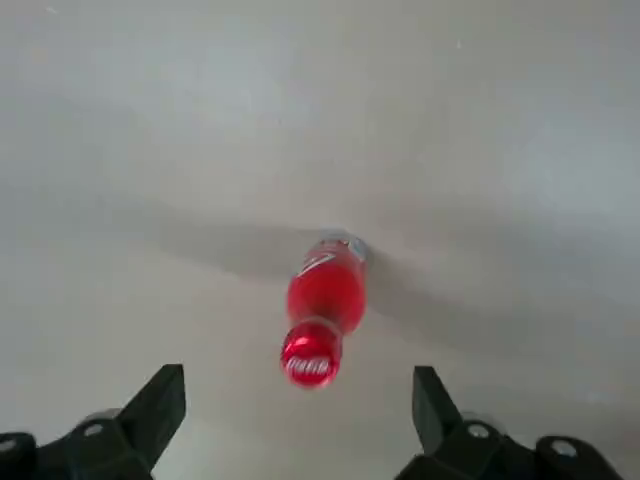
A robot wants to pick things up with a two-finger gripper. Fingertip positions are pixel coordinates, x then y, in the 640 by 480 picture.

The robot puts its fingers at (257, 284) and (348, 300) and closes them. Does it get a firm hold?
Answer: No

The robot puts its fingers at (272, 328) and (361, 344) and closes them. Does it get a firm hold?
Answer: Yes

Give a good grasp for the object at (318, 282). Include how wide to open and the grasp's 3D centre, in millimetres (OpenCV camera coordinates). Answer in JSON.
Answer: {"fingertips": [[253, 312], [381, 355]], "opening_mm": 74, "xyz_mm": [-3, 48, 212]}

